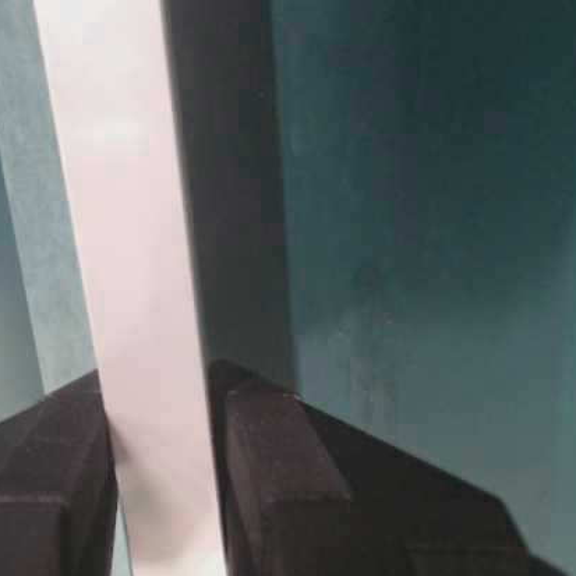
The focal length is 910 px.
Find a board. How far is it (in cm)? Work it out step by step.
Location: (123, 209)
Edges: (91, 334), (197, 316)
Apparent size = sqrt((197 - 91)^2 + (334 - 316)^2) = 108 px
True size ≈ 1.4 cm
Distance = focal length * true size / apparent size = 910 * 1.4 / 108 = 11.8 cm
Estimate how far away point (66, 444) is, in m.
0.106
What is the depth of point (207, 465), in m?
0.128
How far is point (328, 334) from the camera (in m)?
0.152
